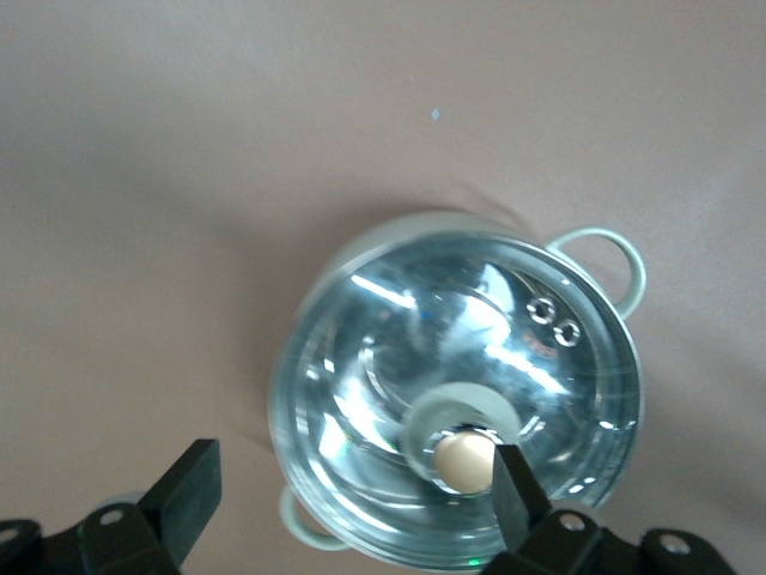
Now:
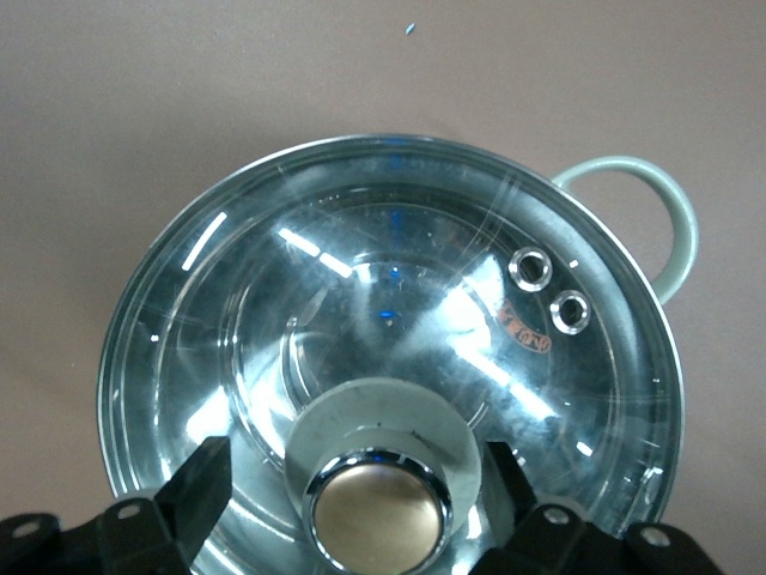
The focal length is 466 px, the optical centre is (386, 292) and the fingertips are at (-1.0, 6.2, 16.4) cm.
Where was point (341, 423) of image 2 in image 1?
[438, 410]
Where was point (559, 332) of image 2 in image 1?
[562, 346]
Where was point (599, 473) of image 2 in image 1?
[592, 427]
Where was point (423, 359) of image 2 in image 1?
[464, 358]
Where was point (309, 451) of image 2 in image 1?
[420, 428]
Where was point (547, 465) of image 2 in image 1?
[562, 428]
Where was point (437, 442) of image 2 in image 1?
[495, 416]
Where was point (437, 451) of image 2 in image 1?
[495, 421]
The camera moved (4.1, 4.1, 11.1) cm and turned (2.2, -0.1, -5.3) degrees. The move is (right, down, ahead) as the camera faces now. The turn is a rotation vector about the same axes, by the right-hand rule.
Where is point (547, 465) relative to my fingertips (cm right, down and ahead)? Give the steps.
Same point in image 1: (562, 428)
Lens distortion: small
With the camera's turn undone = (562, 428) rotated by (-2.2, 0.1, 5.3) degrees = (551, 464)
Disparity in x = 551 − 547 = 4 px, too small to triangulate
Depth ≈ 22.8 cm
Right of the camera = (x − centre x) × depth / focal length = (547 − 386) × 22.8 / 466 = 7.9 cm
Down from the camera = (y − centre y) × depth / focal length = (465 − 292) × 22.8 / 466 = 8.5 cm
Offset = (right, down, depth) − fingertips = (7.9, 8.5, 22.8) − (-1.0, 6.2, 16.4) = (8.9, 2.3, 6.4) cm
Is that point where the fingertips would close? no
